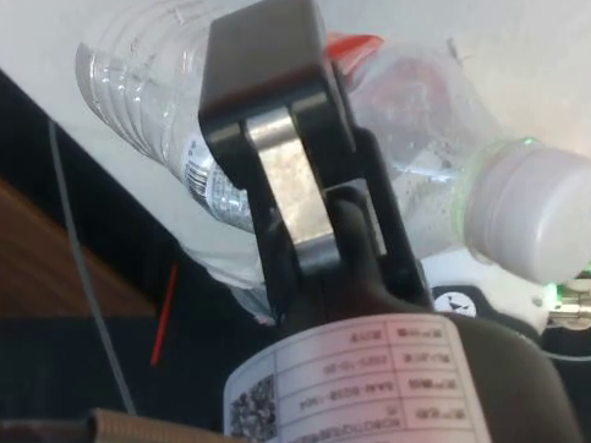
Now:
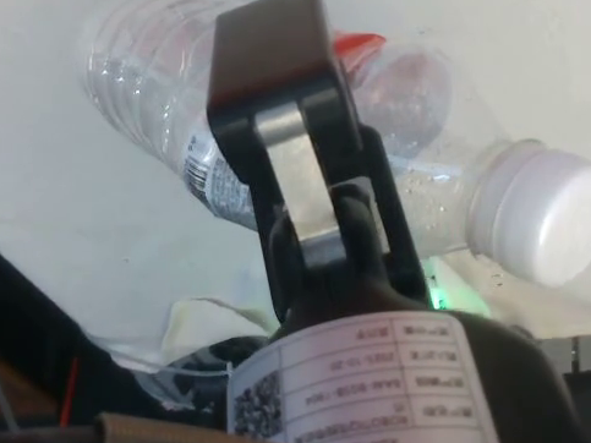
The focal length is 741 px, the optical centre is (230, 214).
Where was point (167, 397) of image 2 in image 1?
[260, 311]
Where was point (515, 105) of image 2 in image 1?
out of view
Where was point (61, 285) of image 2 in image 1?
[158, 199]
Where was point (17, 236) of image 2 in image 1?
[115, 149]
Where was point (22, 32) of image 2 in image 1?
out of view
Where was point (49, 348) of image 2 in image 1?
[149, 254]
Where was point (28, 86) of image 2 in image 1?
out of view
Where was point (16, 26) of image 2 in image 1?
out of view
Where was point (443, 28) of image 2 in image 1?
out of view
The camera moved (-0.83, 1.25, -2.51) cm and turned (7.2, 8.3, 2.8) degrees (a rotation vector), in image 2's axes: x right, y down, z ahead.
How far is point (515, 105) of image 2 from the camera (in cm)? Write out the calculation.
Same point in image 1: out of view, so can't triangulate
Depth ≈ 56.2 cm
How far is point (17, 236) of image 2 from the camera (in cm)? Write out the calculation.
Same point in image 1: (115, 149)
Lens distortion: small
Without the rotation = (115, 149) rotated by (-7.2, -8.3, -2.8) degrees = (1, 250)
Shift in x = 1 - 17 = -16 px
Pixels from centre = 1 - 230 = -229 px
Depth = (focal length * move right - pixels from centre * move ahead) / shift = (741 * (-0.83) - (-229) * (-2.51)) / (-16) = (-615.03 - 574.79) / (-16) = -1189.82 / (-16) = 74.4 cm
